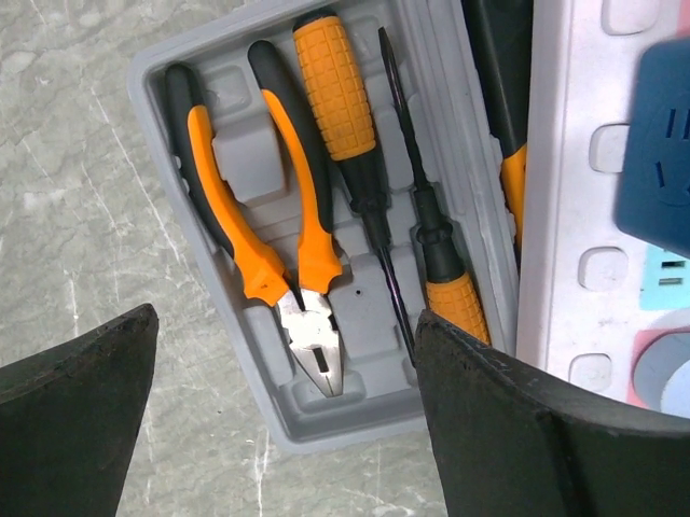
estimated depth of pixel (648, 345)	18.2 cm.
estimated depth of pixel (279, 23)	17.8 cm.
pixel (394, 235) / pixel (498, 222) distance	4.4 cm.
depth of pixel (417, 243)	21.3 cm.
